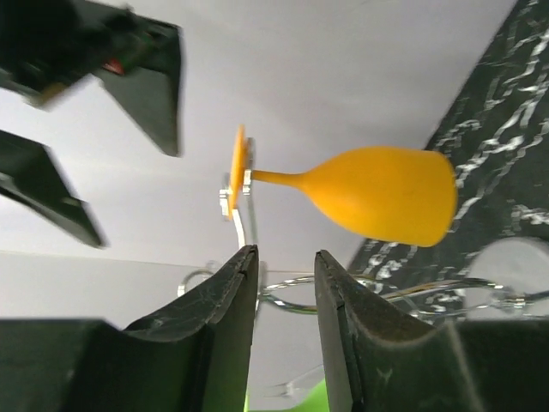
> From the camera, how far is pixel (x=503, y=37)? [inches]
18.5
> Depth estimate for pixel (x=413, y=213), please. [inches]
11.3
> Tell me: pixel (x=298, y=336) or pixel (x=395, y=29), which is nearer the camera?
pixel (x=395, y=29)
> Depth estimate for pixel (x=289, y=258), please. [inches]
30.8
> Could you estimate how far pixel (x=34, y=238) is from the camera? [inches]
25.1
> Depth reading at pixel (x=256, y=112)? [inches]
21.1
> Distance of pixel (x=395, y=29) relative to pixel (x=34, y=238)? [inches]
25.5
> How far is pixel (x=503, y=37) to pixel (x=289, y=258)? [inches]
20.8
